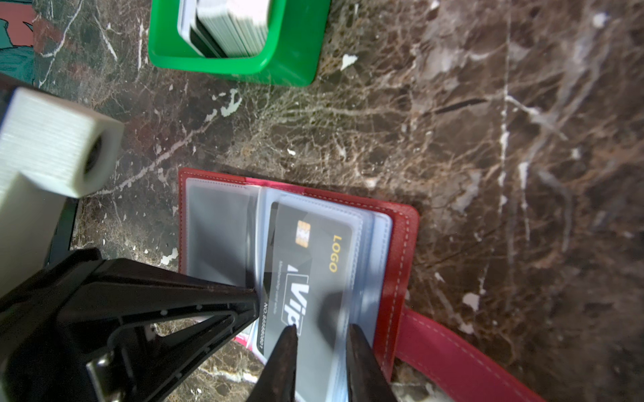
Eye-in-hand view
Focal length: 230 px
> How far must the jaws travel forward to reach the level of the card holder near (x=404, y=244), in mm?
Projected onto the approach axis, the distance from the fingertips to the card holder near (x=404, y=244) comes to 15 mm.
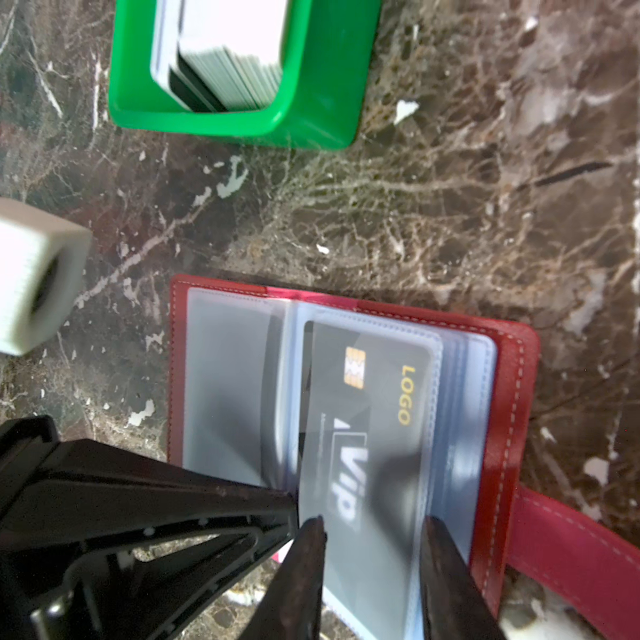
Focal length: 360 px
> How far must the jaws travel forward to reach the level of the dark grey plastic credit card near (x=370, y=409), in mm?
Projected onto the approach axis, the distance from the fingertips to the dark grey plastic credit card near (x=370, y=409) comes to 23 mm.
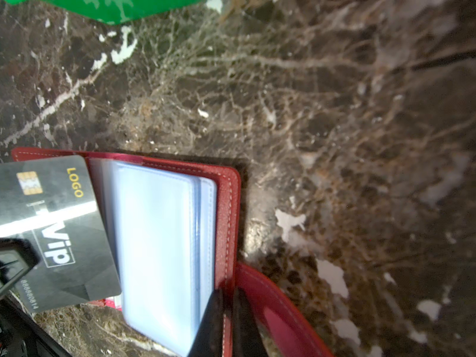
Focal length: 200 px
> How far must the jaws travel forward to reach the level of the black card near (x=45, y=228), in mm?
Projected onto the approach axis, the distance from the fingertips to the black card near (x=45, y=228) comes to 27 mm.
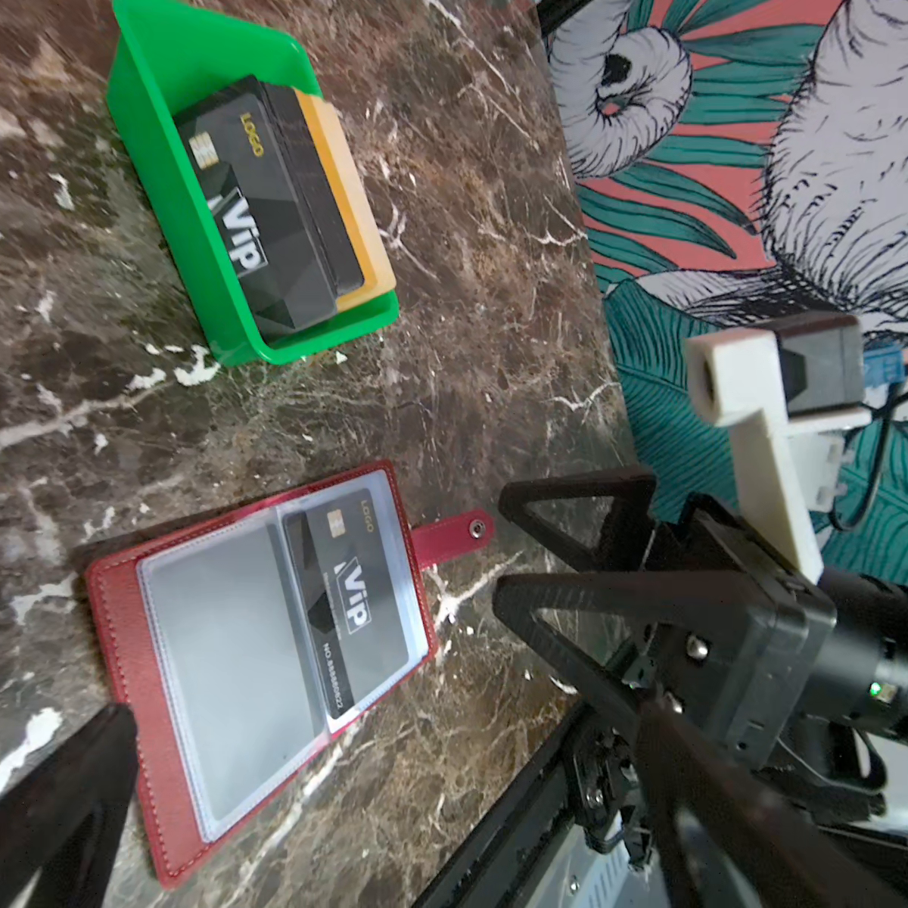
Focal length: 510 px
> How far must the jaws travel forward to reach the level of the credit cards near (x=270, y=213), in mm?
Projected onto the approach axis, the distance from the fingertips to the credit cards near (x=270, y=213) comes to 164 mm.
